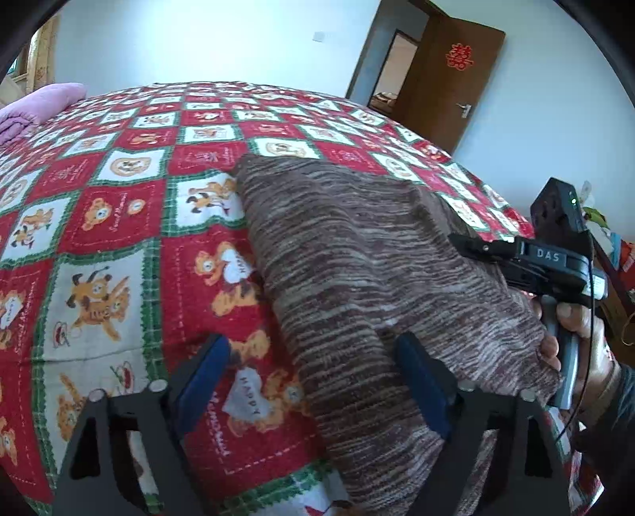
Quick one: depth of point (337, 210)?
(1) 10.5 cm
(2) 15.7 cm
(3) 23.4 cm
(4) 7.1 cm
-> (2) 15.7 cm
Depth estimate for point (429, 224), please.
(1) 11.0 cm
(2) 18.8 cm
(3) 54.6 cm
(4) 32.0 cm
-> (2) 18.8 cm
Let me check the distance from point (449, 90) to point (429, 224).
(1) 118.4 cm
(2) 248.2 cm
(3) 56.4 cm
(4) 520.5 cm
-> (2) 248.2 cm
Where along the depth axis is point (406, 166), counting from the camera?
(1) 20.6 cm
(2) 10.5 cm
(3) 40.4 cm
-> (3) 40.4 cm
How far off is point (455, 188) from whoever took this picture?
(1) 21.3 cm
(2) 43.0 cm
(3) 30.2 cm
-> (2) 43.0 cm
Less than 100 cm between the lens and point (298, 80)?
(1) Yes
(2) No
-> (2) No
